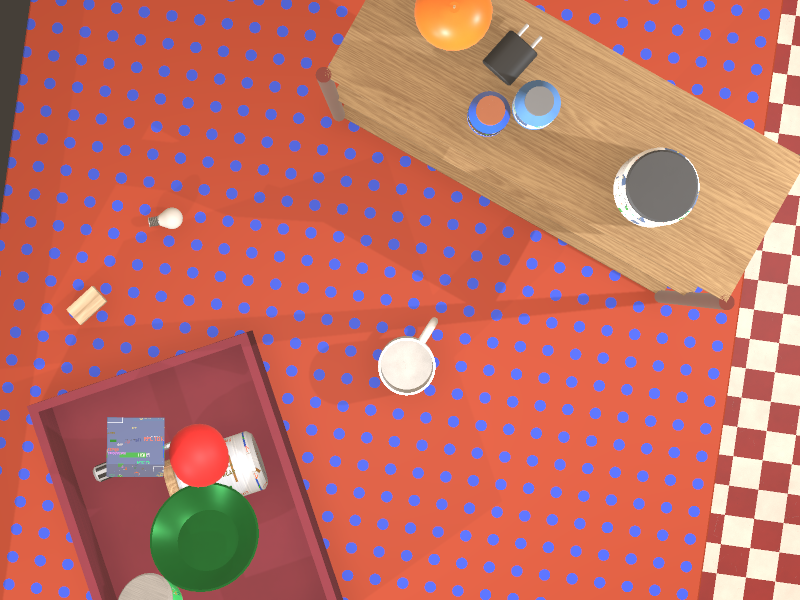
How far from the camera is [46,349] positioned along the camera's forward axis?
122.31 inches

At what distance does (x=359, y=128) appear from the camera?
310.3 cm

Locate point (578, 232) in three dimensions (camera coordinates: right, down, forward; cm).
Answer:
(21.5, -8.1, 278.5)

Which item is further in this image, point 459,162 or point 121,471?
point 121,471

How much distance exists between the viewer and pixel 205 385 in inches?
122.21

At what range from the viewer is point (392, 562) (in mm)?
3110

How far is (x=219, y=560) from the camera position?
3.00m

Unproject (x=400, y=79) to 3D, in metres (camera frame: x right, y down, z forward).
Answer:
(0.001, -0.236, 2.475)

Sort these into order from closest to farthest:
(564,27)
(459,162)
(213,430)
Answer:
(564,27) → (459,162) → (213,430)

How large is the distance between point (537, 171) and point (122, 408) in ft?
2.83

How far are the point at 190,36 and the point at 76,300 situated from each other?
38.6 cm

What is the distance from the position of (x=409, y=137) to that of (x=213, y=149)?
413 mm

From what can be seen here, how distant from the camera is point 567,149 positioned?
2476 millimetres

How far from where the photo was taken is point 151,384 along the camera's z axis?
310.4 centimetres

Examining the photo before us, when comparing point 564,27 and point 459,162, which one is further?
point 459,162

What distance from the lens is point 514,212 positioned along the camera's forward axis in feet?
10.15

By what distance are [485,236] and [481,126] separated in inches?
27.95
